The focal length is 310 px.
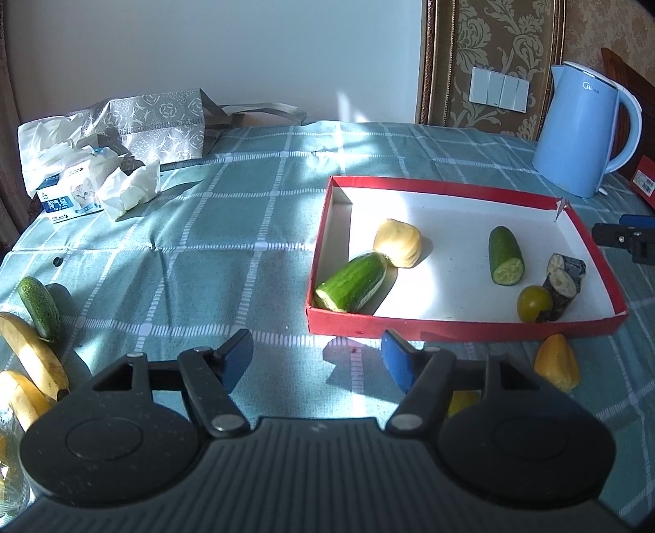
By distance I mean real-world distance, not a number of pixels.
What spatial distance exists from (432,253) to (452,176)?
192 mm

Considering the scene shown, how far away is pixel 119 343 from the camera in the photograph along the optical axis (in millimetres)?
214

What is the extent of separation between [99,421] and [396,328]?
0.610 feet

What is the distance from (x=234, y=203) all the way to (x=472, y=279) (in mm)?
283

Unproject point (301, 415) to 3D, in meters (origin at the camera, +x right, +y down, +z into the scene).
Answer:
(-0.010, 0.100, 0.179)

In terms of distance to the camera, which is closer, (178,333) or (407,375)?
(407,375)

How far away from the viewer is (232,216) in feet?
1.117

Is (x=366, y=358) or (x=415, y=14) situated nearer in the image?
(x=366, y=358)

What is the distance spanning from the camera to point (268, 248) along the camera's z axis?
0.979 feet

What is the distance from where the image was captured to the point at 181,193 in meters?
0.388

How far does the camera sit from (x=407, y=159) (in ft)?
1.451

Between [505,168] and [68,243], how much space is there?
0.692m

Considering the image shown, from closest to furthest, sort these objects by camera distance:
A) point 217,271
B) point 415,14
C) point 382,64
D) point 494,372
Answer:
point 494,372 → point 217,271 → point 415,14 → point 382,64

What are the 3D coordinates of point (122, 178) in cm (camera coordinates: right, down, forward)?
(-25.0, -10.4, 32.6)

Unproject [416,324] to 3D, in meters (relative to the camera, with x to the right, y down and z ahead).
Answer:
(0.067, 0.044, 0.197)

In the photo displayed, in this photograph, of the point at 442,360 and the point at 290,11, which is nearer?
the point at 442,360

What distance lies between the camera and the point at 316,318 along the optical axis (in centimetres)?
20.9

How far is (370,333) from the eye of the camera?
215mm

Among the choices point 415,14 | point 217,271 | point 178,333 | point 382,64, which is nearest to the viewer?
point 178,333

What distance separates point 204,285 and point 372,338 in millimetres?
152

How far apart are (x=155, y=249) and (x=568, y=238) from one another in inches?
19.54

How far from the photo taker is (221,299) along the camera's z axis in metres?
0.246

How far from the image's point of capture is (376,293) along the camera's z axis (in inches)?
9.89
